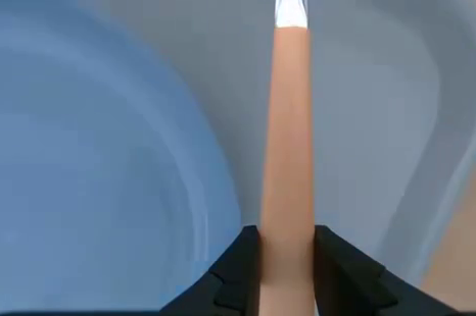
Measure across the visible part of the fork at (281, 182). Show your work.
Physical size ≈ 1.5 cm
Edge pixels: (262, 182), (312, 184)
Size in pixels = √((312 - 262)² + (184 - 182)²) = 50 px
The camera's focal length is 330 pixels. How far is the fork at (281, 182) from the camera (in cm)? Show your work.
Depth = focal length · physical size / size in pixels = 330 · 1.5 / 50 = 9.9 cm
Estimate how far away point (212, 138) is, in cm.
18.0
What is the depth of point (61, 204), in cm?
17.7
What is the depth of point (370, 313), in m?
0.061
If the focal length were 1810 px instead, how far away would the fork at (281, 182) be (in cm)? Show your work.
Depth = focal length · physical size / size in pixels = 1810 · 1.5 / 50 = 54.3 cm
